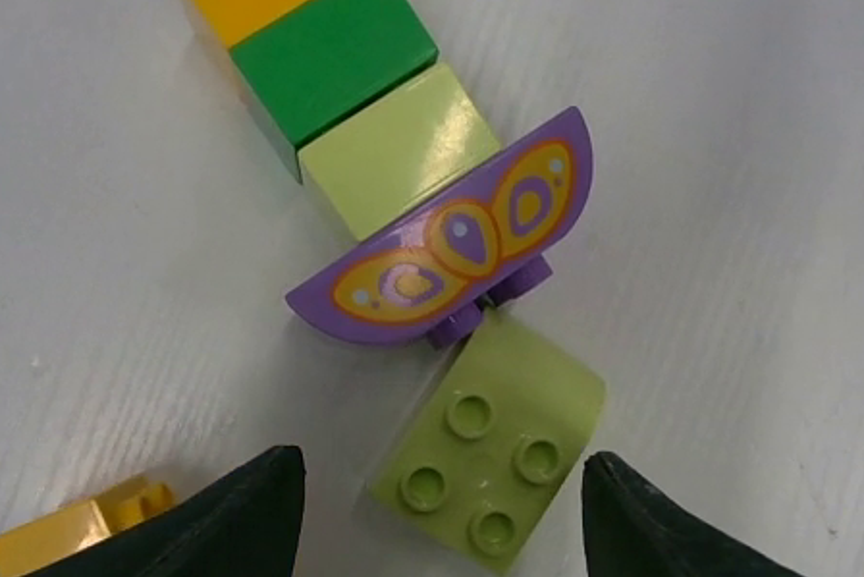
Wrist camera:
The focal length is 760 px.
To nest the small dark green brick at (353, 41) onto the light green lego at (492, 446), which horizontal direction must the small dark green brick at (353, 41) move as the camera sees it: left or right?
right

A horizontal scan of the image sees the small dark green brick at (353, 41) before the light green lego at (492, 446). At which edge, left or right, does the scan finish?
right

